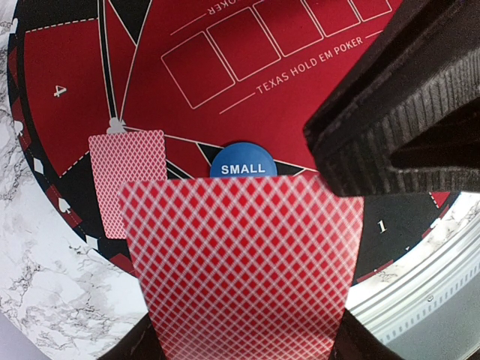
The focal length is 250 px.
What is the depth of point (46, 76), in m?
0.150
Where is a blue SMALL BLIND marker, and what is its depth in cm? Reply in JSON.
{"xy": [242, 159], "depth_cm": 18.0}
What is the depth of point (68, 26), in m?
0.139
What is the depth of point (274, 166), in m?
0.182
